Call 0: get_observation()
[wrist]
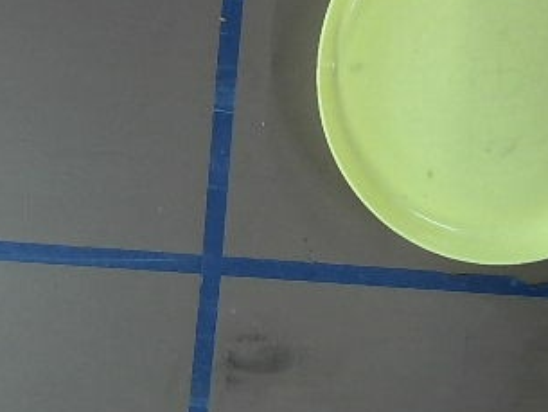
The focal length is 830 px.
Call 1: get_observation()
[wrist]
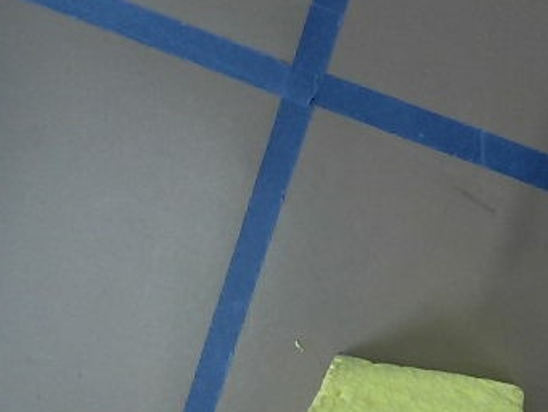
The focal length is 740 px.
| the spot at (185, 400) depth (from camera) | 25 cm |
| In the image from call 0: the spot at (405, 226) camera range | 40 cm |
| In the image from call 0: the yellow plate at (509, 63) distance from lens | 40 cm |
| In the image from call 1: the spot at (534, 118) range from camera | 21 cm |
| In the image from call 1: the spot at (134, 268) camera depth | 25 cm |
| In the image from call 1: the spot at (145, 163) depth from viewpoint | 24 cm |
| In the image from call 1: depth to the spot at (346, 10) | 21 cm |
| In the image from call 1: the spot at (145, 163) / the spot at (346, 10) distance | 8 cm |
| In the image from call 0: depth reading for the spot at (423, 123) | 40 cm |
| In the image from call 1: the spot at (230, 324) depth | 24 cm |
